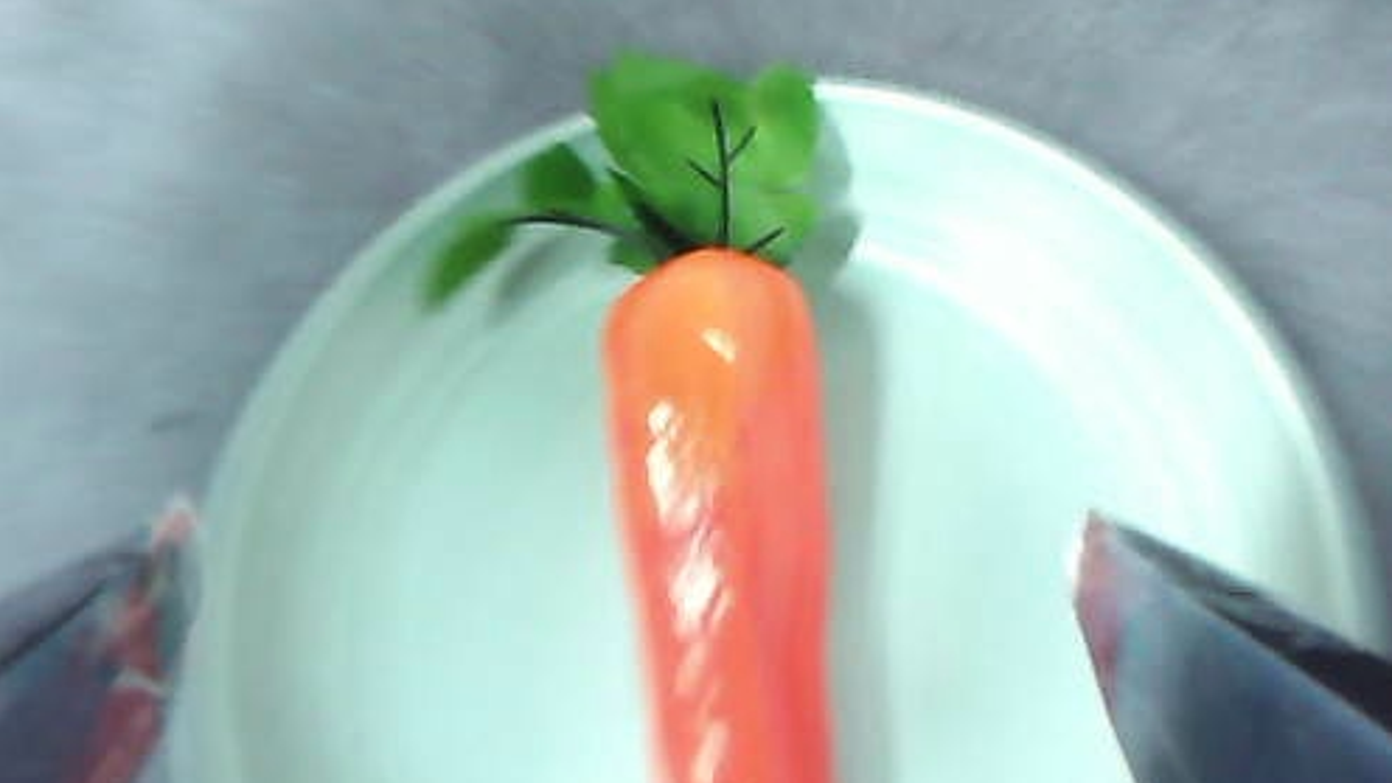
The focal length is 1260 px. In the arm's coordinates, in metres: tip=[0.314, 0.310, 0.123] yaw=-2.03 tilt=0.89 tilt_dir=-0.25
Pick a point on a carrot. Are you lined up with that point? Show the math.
Carrot: pixel (722, 531)
Where the gripper would land, going straight down: (761, 700)
Gap right in the picture ≈ -0.003 m
Gap up in the picture ≈ 0.025 m
Picture right, in the arm's axes = (cos(yaw), sin(yaw)) = (cos(-2.03), sin(-2.03)) = (-0.443, -0.896)
Picture up, in the arm's axes = (-sin(yaw), cos(yaw)) = (0.896, -0.443)
Move = gap right × picture right + gap up × picture up = -0.003 × (-0.443, -0.896) + 0.025 × (0.896, -0.443) = (0.024, -0.008) m
New position = tip + move = (0.314, 0.310) + (0.024, -0.008) = (0.338, 0.302) m
Distance to move = √(0.024² + (-0.008)²) = 0.025 m
Lined up (within 0.02 m)? 0.025 ≥ 0.02, so no
